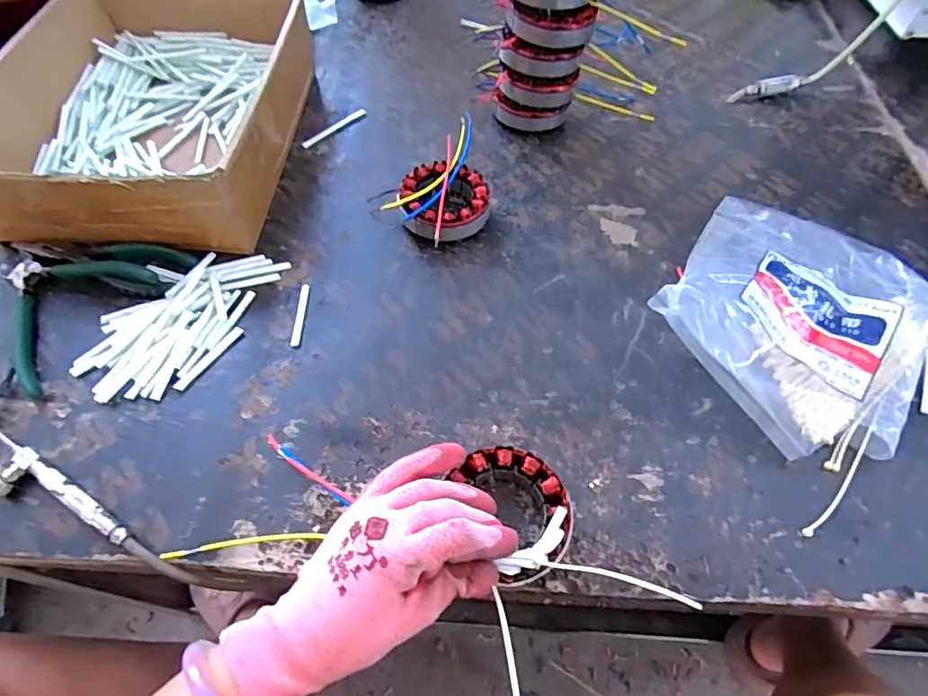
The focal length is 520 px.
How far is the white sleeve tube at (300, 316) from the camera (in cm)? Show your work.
Edge pixels: (307, 284), (294, 348)
Actual span ≈ 5.5 cm
Apparent span = √((307 − 294)² + (348 − 284)²) = 65 px
Depth = focal length × actual span ÷ apparent span = 520 × 5.5 ÷ 65 = 44.0 cm
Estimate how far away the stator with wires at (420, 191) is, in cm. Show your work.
Edge pixels: (469, 115), (380, 209)
Actual span ≈ 12.8 cm
Apparent span = √((469 − 380)² + (209 − 115)²) = 129 px
Depth = focal length × actual span ÷ apparent span = 520 × 12.8 ÷ 129 = 51.6 cm
